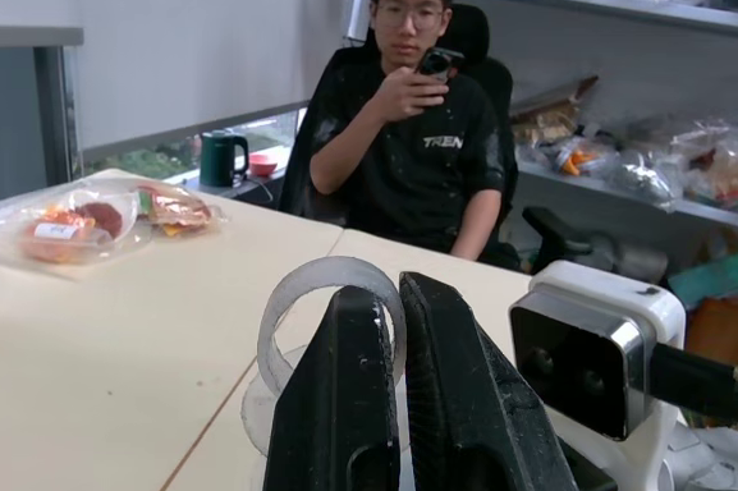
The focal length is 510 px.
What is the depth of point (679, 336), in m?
0.143
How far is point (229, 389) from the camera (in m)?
0.397
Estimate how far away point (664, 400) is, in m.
0.142
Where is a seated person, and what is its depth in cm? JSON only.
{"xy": [409, 137], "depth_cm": 108.3}
